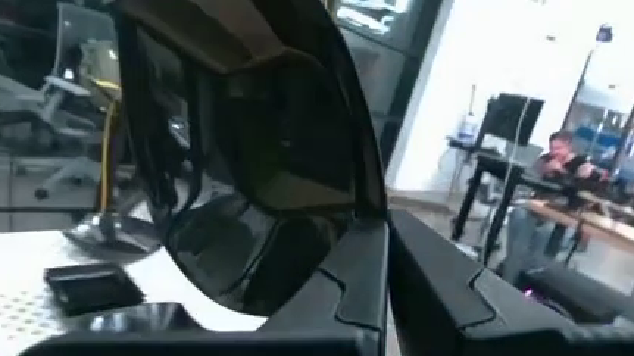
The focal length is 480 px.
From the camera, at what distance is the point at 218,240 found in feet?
0.475

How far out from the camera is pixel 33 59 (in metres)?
3.247

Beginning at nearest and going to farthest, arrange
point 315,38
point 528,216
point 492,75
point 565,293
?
point 315,38, point 565,293, point 528,216, point 492,75

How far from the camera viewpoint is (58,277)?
1.365 feet

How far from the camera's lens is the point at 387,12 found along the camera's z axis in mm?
4811

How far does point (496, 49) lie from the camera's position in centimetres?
493.1

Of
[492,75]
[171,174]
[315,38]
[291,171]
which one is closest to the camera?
[315,38]

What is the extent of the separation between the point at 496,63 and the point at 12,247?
16.981 ft

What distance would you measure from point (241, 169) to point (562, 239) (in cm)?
353.8

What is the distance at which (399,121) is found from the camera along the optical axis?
17.646 feet

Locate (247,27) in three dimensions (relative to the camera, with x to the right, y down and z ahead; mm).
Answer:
(-18, -39, 121)

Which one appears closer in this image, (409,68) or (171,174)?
(171,174)

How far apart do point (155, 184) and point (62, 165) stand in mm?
3549

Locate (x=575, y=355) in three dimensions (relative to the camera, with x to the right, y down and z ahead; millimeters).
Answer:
(19, 13, 35)

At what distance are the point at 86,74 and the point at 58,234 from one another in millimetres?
2813

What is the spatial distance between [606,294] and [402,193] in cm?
300.4

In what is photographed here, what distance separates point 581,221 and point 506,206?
2.573ft

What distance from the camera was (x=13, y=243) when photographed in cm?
48.0

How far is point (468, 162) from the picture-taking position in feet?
11.577

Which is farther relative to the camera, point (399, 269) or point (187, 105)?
point (187, 105)

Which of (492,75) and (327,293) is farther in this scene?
(492,75)

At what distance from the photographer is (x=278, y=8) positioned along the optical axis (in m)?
0.111

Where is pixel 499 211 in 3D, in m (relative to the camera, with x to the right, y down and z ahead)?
(1.322, 0.238, 3.396)
